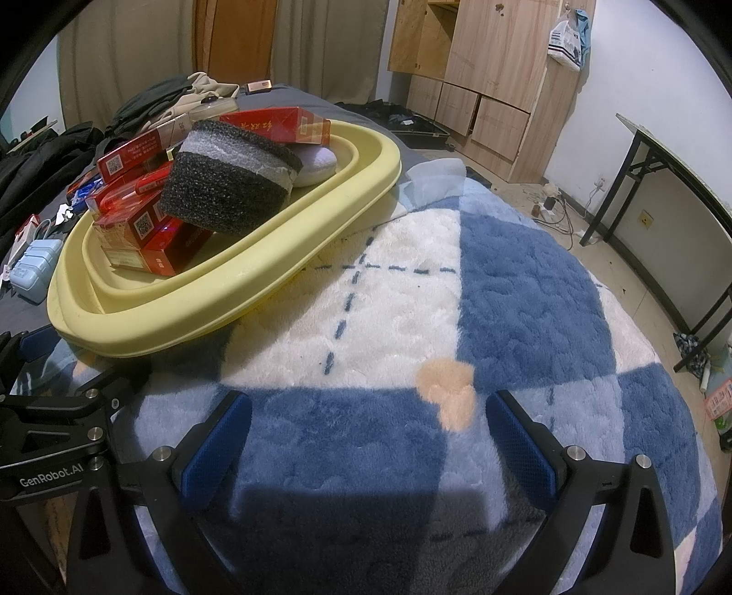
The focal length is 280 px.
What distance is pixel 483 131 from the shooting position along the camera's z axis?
1.308 m

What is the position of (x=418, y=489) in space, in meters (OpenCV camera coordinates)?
(0.018, 0.068, 0.089)

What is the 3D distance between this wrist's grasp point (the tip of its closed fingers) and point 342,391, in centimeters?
2.0

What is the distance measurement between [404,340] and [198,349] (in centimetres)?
9.9

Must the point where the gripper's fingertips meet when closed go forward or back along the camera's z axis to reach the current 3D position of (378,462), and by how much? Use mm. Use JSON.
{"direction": "back", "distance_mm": 34}

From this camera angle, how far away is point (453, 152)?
1518mm

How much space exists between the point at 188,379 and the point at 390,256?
0.127m

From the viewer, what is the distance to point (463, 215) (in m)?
0.197

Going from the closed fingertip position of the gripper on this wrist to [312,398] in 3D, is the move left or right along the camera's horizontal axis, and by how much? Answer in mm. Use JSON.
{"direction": "left", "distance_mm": 24}

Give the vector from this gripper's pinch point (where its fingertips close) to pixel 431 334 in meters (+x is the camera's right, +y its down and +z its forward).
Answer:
(0.028, -0.024, 0.003)

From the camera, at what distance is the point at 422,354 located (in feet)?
0.412

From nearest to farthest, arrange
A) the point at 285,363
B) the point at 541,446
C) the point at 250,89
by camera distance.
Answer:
the point at 541,446
the point at 285,363
the point at 250,89

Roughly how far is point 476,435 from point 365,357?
59 mm

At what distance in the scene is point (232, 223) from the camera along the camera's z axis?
12.2 cm

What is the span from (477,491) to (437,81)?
203.5 centimetres

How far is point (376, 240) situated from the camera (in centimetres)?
17.1

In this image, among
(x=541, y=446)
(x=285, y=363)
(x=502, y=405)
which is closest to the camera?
(x=541, y=446)

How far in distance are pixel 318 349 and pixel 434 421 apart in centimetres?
5.9

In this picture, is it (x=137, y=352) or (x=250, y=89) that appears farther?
(x=250, y=89)

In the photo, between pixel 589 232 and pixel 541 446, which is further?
pixel 589 232

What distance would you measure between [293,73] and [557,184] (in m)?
1.757

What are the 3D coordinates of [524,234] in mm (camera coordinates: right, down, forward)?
(120, -58, 190)

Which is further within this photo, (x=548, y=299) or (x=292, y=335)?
(x=548, y=299)

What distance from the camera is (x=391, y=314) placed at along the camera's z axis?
0.138 meters

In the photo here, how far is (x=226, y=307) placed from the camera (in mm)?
92

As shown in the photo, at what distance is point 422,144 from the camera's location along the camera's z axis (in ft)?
4.763

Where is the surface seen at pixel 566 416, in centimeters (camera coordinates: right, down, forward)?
(9.6, 5.2, 10.5)
